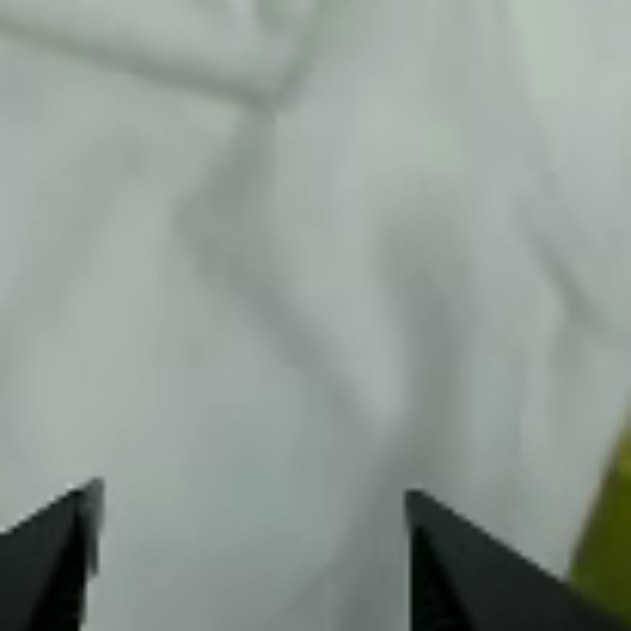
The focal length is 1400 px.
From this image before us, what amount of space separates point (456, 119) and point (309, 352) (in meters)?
0.062

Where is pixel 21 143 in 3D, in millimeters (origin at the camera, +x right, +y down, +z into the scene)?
(-70, -41, 333)

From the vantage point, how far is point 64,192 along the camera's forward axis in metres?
0.332

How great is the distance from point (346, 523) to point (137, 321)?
68mm

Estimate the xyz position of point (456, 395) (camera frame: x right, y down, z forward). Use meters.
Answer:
(0.031, 0.018, 0.312)

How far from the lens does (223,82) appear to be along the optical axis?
1.033ft

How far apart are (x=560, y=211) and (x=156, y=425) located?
0.356 feet

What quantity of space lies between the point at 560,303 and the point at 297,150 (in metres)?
0.067

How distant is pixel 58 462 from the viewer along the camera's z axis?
13.59 inches

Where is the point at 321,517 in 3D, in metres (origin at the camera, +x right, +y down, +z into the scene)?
(0.001, 0.047, 0.327)

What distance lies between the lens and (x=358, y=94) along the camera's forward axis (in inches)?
12.08

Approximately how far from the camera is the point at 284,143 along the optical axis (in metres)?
0.314

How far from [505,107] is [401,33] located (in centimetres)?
2.7

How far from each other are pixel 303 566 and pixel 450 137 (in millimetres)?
106

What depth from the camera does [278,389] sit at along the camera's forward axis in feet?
1.064

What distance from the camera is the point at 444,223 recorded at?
0.306 m

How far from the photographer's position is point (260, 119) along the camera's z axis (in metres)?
0.315

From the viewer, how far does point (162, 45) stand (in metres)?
0.317
